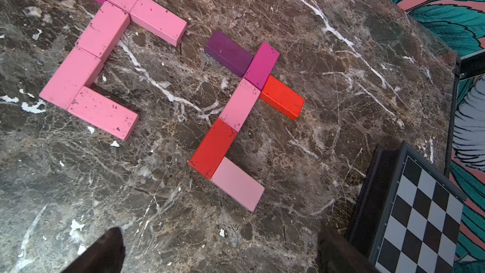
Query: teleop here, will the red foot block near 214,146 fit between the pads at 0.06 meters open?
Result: Yes
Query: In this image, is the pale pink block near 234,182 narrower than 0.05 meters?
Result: Yes
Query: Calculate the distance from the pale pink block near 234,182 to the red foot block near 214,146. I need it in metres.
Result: They're about 0.044 meters apart.
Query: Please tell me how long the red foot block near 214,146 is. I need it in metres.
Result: 0.060 meters or so.
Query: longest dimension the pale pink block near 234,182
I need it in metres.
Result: Estimated 0.060 meters.
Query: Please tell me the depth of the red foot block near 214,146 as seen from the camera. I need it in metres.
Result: Around 0.238 meters.
